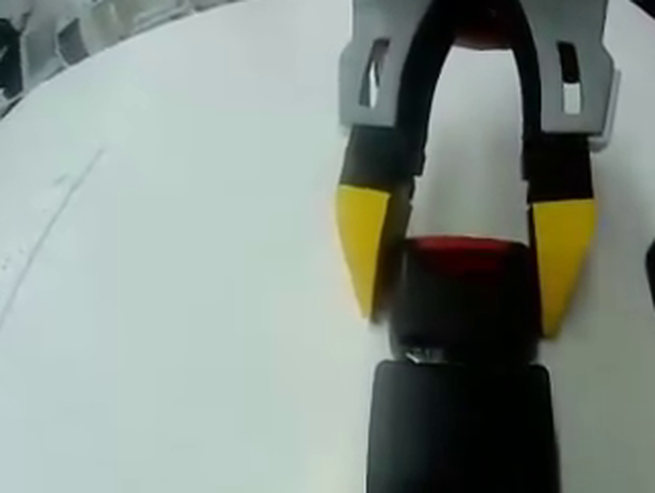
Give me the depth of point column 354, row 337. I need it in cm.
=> about 15.8 cm
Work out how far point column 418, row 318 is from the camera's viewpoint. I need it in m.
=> about 0.136 m
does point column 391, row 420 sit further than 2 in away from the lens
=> yes
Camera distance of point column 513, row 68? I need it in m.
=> about 0.297 m
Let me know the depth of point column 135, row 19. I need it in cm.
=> about 268.0 cm
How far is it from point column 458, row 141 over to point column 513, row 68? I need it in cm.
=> about 12.4 cm
